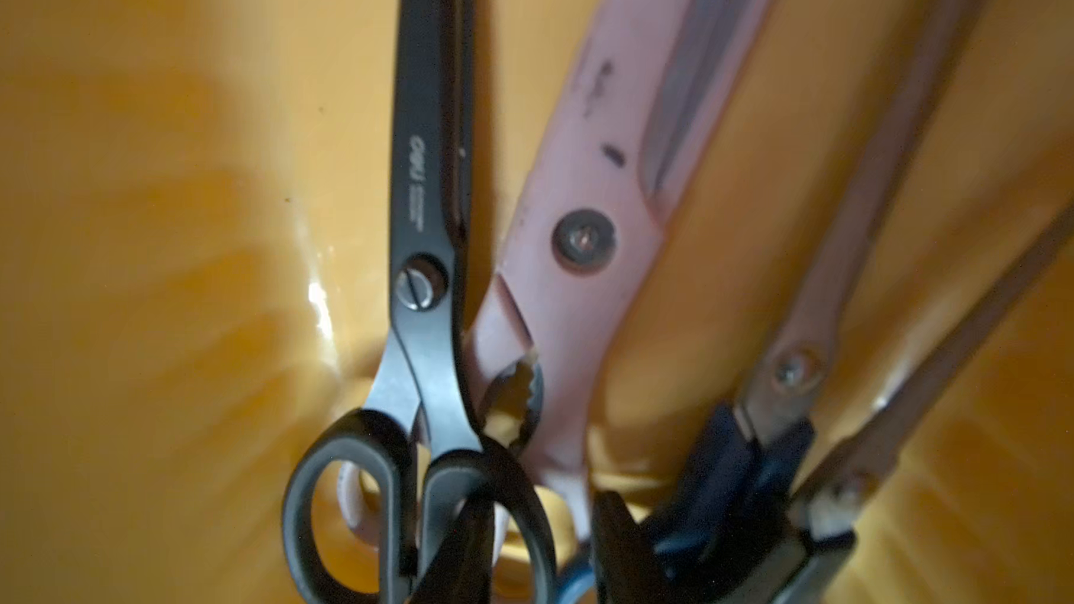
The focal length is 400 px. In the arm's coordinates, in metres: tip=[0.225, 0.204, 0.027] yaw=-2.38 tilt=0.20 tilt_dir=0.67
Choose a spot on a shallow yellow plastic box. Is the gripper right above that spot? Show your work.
Shallow yellow plastic box: pixel (183, 71)
Spot straight below the gripper: (539, 520)
Gap right in the image ≈ -0.060 m
Gap up in the image ≈ 0.089 m
Image right, in the arm's axes = (cos(yaw), sin(yaw)) = (cos(-2.38), sin(-2.38)) = (-0.724, -0.690)
Image up, in the arm's axes = (-sin(yaw), cos(yaw)) = (0.690, -0.724)
Move = gap right * image right + gap up * image up = -0.060 * (-0.724, -0.690) + 0.089 * (0.690, -0.724) = (0.105, -0.023) m
New position = tip + move = (0.225, 0.204) + (0.105, -0.023) = (0.330, 0.181) m
Length of the move = sqrt(0.105^2 + (-0.023)^2) = 0.107 m
Lined up (within 0.02 m)? 0.107 >= 0.02, so no
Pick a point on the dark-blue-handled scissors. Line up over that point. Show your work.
Dark-blue-handled scissors: pixel (420, 380)
Spot straight below the gripper: (539, 520)
Gap right in the image ≈ -0.025 m
Gap up in the image ≈ 0.036 m
Image right, in the arm's axes = (cos(yaw), sin(yaw)) = (cos(-2.38), sin(-2.38)) = (-0.724, -0.690)
Image up, in the arm's axes = (-sin(yaw), cos(yaw)) = (0.690, -0.724)
Move = gap right * image right + gap up * image up = -0.025 * (-0.724, -0.690) + 0.036 * (0.690, -0.724) = (0.043, -0.009) m
New position = tip + move = (0.225, 0.204) + (0.043, -0.009) = (0.268, 0.195) m
Length of the move = sqrt(0.043^2 + (-0.009)^2) = 0.044 m
Lined up before moving (within 0.02 m)? 0.044 >= 0.02, so no
